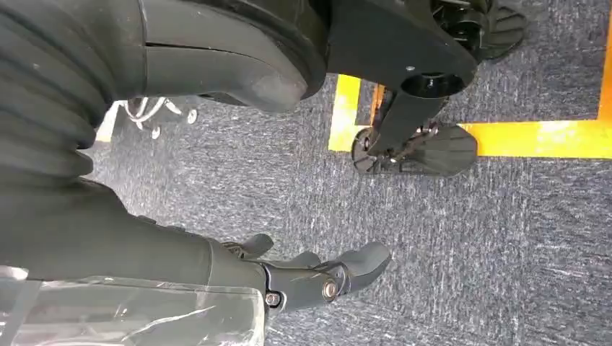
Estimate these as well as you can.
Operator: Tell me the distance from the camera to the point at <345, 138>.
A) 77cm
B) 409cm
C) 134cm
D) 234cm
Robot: A
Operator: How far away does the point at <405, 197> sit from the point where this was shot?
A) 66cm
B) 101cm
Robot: A
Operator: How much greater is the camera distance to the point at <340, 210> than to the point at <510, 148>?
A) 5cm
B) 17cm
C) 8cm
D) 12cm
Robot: B
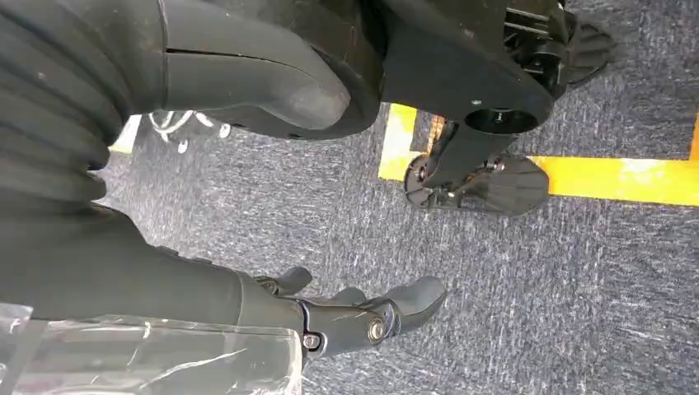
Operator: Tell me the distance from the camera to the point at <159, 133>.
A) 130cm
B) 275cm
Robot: A
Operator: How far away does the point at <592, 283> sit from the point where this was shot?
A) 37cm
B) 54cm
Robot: B
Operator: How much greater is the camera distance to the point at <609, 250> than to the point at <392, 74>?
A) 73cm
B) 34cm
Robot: B
